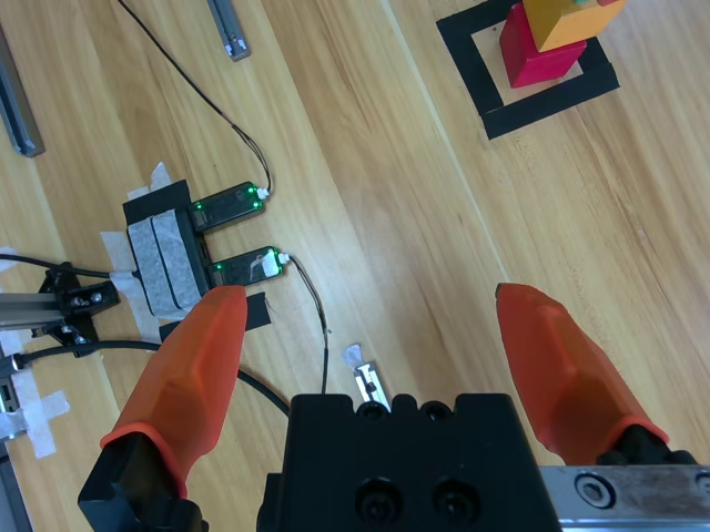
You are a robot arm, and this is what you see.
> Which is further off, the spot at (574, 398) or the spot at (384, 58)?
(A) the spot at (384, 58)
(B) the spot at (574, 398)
A
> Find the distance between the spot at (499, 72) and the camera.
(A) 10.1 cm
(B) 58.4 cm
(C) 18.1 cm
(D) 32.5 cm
D
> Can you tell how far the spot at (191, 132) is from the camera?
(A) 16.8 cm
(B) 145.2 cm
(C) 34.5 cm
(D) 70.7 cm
C
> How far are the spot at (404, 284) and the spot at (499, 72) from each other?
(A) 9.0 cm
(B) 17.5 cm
B
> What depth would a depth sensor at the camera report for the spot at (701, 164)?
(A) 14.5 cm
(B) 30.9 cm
B
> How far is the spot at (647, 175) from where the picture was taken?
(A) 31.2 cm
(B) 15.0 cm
A
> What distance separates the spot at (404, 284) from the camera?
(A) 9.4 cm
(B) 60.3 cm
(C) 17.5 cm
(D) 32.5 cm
D
